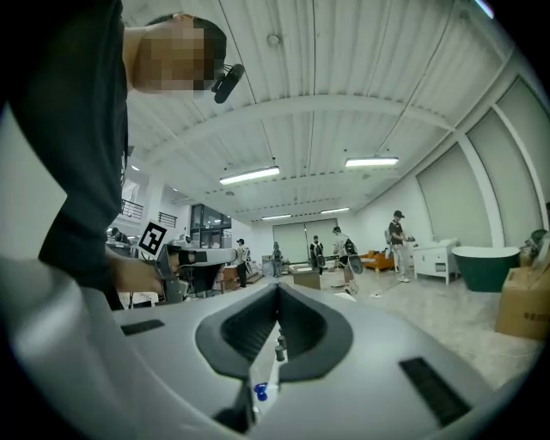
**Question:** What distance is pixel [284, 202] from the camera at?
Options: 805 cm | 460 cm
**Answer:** 460 cm

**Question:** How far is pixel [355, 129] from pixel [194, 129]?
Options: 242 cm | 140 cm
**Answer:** 242 cm

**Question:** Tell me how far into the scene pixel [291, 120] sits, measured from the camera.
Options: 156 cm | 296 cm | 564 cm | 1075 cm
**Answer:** 156 cm

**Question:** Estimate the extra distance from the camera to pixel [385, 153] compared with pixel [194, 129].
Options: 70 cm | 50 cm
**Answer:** 70 cm

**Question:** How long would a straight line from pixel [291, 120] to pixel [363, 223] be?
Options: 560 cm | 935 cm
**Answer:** 560 cm

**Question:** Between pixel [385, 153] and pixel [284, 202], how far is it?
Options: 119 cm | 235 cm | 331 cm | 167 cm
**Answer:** 331 cm

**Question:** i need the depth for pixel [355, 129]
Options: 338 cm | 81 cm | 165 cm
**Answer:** 165 cm

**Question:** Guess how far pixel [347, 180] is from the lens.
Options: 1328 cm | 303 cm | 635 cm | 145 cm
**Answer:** 303 cm

